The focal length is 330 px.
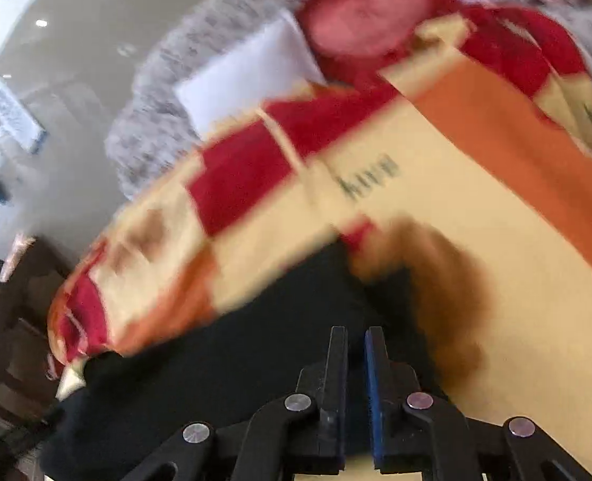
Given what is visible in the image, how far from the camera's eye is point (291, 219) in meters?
0.320

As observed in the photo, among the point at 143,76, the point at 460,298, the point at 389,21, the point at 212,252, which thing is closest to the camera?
the point at 460,298

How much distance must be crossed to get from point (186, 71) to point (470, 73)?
910 millimetres

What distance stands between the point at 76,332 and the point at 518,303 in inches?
26.42

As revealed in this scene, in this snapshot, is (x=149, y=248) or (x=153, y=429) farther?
(x=149, y=248)

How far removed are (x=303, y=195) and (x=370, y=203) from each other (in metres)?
0.080

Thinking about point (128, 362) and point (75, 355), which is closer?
point (128, 362)

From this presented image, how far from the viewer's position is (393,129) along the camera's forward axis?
0.972 ft

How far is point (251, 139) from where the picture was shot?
36.9 cm

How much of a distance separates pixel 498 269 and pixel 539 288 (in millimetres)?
28

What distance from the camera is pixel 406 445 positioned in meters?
0.060

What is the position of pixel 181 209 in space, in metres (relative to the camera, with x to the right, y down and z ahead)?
(-0.145, -0.039, 0.396)

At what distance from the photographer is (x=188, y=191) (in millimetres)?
396

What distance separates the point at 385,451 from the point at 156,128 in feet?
3.689

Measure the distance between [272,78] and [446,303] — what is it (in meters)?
0.776

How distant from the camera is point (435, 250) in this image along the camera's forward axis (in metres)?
0.197

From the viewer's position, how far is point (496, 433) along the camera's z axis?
0.058m

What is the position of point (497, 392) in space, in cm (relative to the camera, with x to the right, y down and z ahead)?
(9.1, 7.1, 11.9)

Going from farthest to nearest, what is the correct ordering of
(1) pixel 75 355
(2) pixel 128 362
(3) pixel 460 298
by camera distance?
(1) pixel 75 355, (2) pixel 128 362, (3) pixel 460 298

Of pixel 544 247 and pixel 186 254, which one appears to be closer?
pixel 544 247

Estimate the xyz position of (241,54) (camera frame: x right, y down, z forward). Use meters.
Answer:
(-0.171, -0.518, 0.809)

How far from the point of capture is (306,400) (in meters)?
0.076

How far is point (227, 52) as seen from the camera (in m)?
0.861
